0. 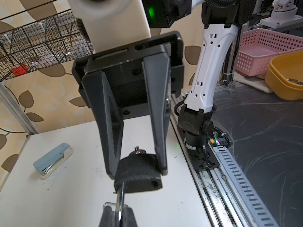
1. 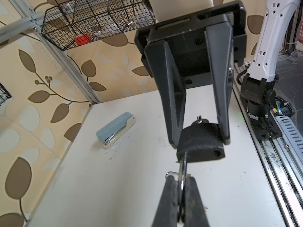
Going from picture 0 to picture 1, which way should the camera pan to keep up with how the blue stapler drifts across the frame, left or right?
right

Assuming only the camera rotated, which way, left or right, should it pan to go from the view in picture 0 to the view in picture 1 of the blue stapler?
left

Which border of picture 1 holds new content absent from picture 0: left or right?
left

